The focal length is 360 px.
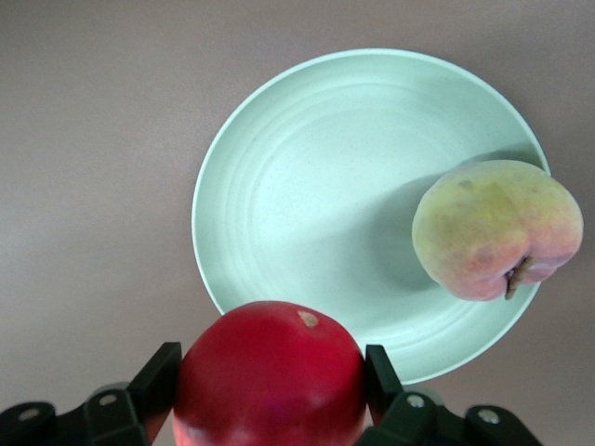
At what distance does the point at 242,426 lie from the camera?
0.379ft

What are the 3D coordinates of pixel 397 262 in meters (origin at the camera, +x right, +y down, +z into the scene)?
(0.069, 0.027, 0.254)

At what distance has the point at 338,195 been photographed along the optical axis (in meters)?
0.244

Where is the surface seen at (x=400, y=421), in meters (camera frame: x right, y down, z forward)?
(0.028, 0.054, 0.098)

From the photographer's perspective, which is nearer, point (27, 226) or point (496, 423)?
point (496, 423)

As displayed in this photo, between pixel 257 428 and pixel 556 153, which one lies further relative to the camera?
pixel 556 153

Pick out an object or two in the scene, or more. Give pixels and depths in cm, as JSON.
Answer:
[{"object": "green plate", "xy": [307, 186], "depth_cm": 24.4}, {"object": "peach", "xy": [497, 228], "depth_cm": 17.1}, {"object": "pomegranate", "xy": [271, 381], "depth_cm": 12.0}]

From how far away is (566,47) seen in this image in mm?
208

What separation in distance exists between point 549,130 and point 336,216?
0.472 feet

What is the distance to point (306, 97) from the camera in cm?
22.0

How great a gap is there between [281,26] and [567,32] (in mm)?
167

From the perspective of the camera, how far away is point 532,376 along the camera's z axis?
275 mm

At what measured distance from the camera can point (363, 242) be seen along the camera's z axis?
25.2 centimetres

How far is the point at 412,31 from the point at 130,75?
0.183 m

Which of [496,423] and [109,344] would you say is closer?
[496,423]

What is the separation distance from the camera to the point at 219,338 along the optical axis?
13.6 centimetres

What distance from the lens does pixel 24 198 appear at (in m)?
0.275

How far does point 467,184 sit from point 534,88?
8.8 cm
